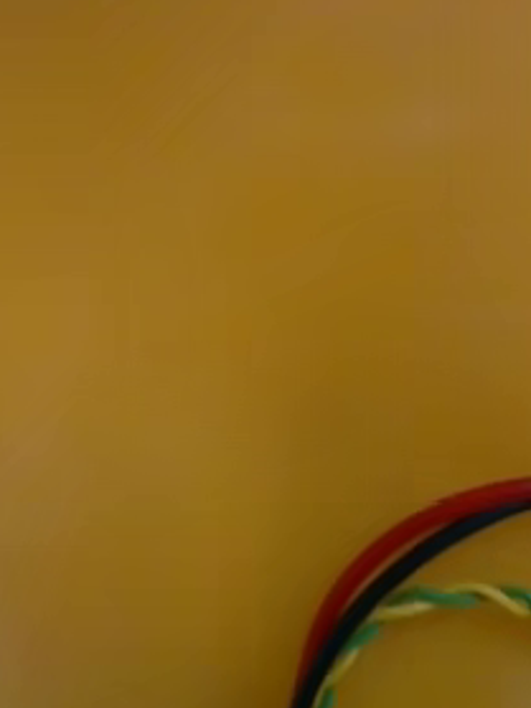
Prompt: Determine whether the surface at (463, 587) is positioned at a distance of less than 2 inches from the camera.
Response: No

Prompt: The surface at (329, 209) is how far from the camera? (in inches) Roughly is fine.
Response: ~4 inches

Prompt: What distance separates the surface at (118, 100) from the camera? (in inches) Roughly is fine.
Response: ~4 inches

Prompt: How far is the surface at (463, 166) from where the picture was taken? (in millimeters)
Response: ~89 millimeters

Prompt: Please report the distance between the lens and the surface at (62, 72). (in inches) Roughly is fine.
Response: ~4 inches

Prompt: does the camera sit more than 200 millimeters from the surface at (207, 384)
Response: No

